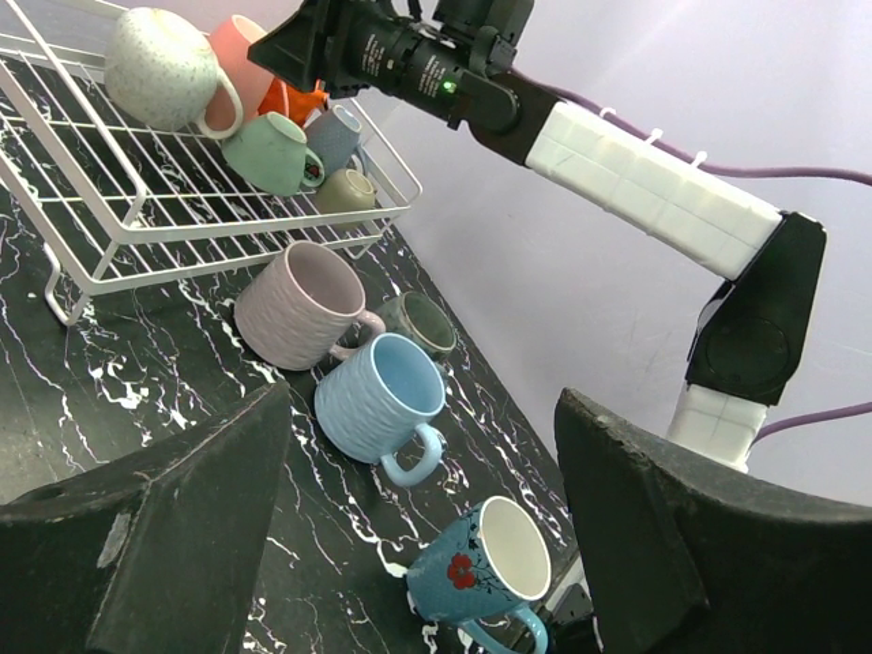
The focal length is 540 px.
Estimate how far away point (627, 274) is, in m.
0.731
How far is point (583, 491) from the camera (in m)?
0.121
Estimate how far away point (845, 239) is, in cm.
59.8
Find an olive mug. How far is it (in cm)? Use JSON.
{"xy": [348, 191], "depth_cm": 62.5}
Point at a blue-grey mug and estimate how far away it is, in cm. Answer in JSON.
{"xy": [334, 136], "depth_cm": 63.3}
